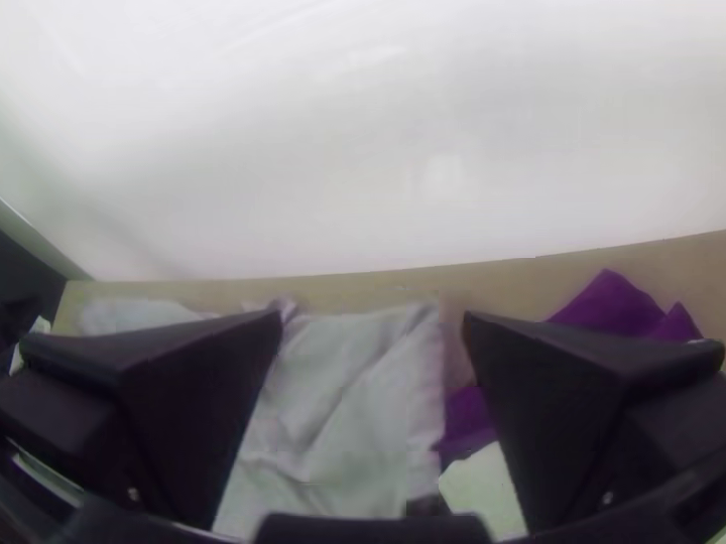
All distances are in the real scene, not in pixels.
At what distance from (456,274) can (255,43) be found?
0.928 ft

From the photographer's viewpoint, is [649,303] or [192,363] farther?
[649,303]

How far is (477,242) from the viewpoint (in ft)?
1.551

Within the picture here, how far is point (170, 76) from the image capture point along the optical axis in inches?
11.16

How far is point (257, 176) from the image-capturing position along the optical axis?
1.364 ft

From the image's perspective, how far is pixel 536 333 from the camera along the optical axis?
0.072 meters

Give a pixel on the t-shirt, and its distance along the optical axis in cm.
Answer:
(343, 392), 29.7 cm

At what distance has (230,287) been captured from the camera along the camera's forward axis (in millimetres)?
407

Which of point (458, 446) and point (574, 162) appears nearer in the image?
point (458, 446)

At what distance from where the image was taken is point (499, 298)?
28.5 cm

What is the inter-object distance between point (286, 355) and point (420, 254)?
0.267 m

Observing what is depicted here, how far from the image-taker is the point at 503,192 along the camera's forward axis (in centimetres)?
38.3

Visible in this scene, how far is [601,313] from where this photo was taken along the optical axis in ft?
0.689

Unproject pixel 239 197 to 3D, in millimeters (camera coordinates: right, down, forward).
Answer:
(-175, -101, 460)

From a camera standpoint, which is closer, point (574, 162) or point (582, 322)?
point (582, 322)

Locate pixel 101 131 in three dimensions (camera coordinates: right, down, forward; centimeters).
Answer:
(-38.0, -18.6, 36.0)

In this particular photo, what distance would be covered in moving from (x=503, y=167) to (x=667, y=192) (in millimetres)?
255

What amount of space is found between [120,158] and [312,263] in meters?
0.367
